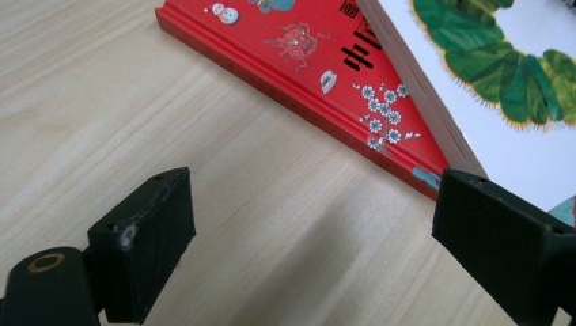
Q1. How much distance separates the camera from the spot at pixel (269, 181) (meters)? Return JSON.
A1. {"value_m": 0.132}

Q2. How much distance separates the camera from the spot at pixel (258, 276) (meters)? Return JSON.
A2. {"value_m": 0.120}

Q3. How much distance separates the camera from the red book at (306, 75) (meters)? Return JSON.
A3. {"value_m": 0.141}

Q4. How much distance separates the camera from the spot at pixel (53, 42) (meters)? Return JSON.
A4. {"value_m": 0.133}

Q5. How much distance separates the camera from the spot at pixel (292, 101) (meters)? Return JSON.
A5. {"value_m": 0.139}

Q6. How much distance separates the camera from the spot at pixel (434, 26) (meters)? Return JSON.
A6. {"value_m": 0.147}

